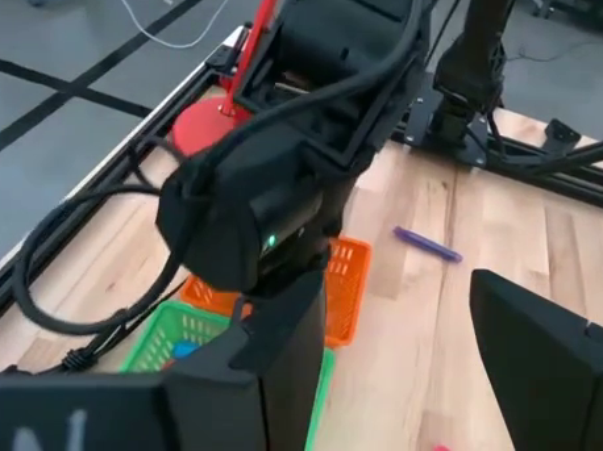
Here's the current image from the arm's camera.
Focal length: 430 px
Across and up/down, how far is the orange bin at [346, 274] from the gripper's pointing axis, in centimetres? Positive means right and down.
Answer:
-2.8, 15.4
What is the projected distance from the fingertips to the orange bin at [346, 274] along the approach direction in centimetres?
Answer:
30.7
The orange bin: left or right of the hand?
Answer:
left
